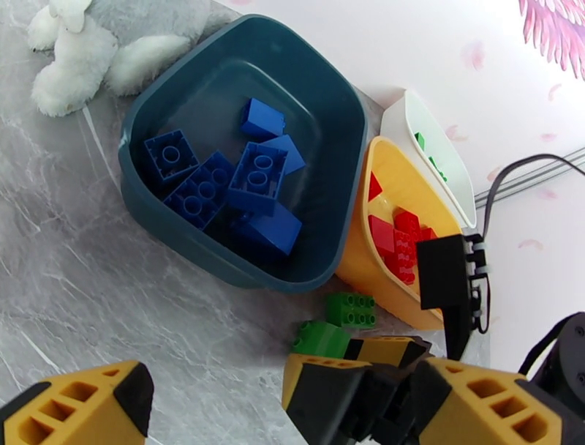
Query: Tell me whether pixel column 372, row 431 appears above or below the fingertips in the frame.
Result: Below
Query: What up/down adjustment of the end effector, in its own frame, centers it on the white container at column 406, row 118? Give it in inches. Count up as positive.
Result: +1.9
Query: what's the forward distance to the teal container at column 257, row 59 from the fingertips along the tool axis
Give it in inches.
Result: 11.2
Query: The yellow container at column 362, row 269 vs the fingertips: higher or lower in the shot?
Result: Higher
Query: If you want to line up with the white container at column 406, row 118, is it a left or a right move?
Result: right
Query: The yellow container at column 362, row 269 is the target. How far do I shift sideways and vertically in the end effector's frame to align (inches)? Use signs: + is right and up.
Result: +2.5, -2.4
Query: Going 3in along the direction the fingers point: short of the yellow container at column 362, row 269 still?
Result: Yes
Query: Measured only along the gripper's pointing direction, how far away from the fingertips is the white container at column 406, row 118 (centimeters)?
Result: 34.7
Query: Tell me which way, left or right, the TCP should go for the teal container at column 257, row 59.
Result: left
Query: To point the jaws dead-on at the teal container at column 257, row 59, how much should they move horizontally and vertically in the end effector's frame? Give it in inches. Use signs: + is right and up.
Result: -1.2, +4.4
